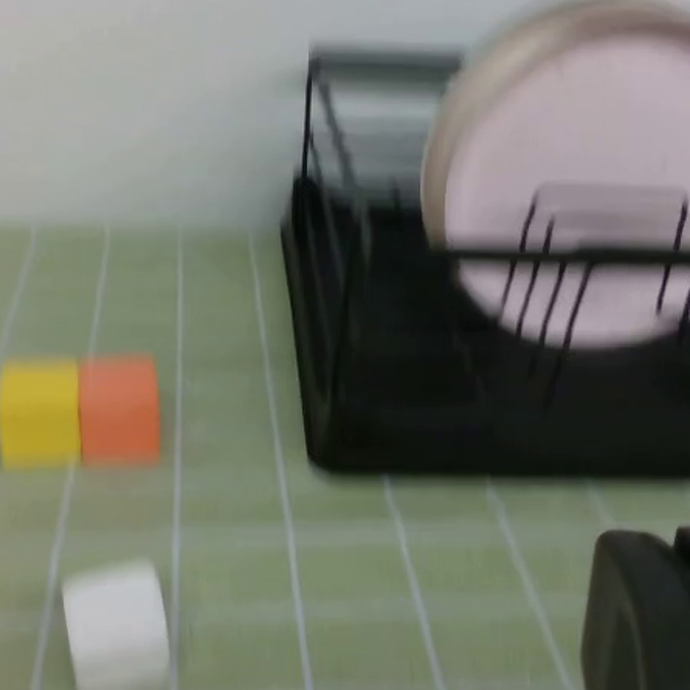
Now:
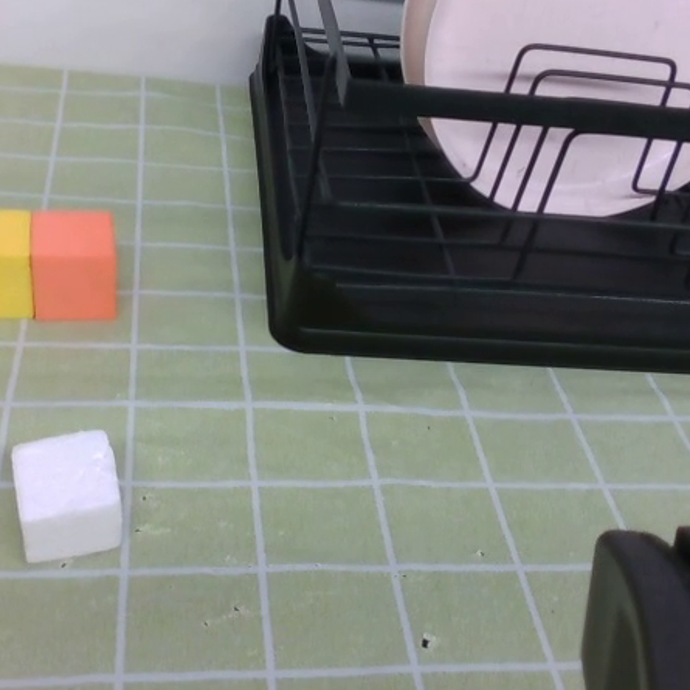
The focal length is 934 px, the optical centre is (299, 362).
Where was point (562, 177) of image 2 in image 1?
[584, 308]
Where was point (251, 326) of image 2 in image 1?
[290, 459]
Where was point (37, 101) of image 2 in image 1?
[84, 261]
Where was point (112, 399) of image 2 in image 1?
[157, 533]
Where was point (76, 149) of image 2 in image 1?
[120, 302]
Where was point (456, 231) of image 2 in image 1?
[485, 360]
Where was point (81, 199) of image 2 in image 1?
[125, 347]
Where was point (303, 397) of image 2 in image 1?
[343, 525]
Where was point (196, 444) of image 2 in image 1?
[240, 574]
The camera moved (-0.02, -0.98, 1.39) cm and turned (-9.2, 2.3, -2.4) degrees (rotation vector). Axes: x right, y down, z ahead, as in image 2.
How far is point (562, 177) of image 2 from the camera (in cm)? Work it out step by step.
In image 1: (584, 308)
Lens distortion: small
Corrected for the turn = (584, 308) rotated by (9.2, -2.3, 2.4) degrees = (554, 168)
Disparity in y = 168 - 177 = -9 px, too small to triangulate
Depth: about 52.0 cm
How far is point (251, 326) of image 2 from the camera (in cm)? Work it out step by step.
In image 1: (290, 459)
Lens distortion: small
Corrected for the turn = (290, 459) rotated by (9.2, -2.3, 2.4) degrees = (252, 307)
Disparity in y = 307 - 326 = -19 px
Pixels from centre = 307 - 362 = -55 px
Depth = (focal length * move down - pixels from centre * move ahead) / disparity = (934 * (-0.98) - (-55) * 1.39) / (-19) = (-915.32 - (-76.45)) / (-19) = -838.87 / (-19) = 44.2 cm
